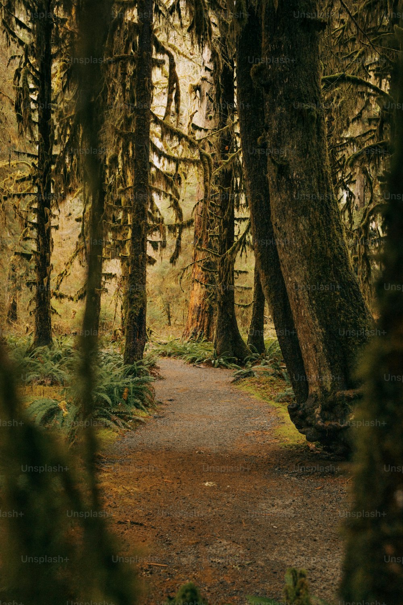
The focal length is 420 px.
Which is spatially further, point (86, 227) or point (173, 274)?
point (173, 274)

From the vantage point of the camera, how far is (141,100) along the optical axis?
8258mm

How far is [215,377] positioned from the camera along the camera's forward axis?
436 inches

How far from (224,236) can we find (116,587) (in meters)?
12.0

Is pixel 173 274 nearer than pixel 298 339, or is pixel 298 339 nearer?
pixel 298 339

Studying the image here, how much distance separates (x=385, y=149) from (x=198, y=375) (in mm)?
7014

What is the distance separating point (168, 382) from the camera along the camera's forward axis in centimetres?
1024

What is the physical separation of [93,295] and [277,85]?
5134 millimetres

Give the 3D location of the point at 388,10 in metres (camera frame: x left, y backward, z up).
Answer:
(-2.88, -6.45, 4.48)

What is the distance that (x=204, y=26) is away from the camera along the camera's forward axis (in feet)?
25.9

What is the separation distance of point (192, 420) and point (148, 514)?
3543mm

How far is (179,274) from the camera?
1591 cm

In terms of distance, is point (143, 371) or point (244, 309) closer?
point (143, 371)

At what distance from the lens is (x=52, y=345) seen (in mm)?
10219

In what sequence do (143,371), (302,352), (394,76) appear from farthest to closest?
(143,371), (302,352), (394,76)

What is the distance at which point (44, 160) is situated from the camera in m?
10.4

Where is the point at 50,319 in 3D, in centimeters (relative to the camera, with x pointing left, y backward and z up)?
(379, -1053, -42)

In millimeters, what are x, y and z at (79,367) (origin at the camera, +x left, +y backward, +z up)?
(165, -567, -87)

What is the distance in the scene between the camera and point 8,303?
12.6 meters

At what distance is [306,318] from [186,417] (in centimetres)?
344

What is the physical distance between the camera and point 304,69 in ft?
16.1

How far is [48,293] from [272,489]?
25.7 ft

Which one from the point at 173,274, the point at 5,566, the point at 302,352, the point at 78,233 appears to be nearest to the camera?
the point at 5,566
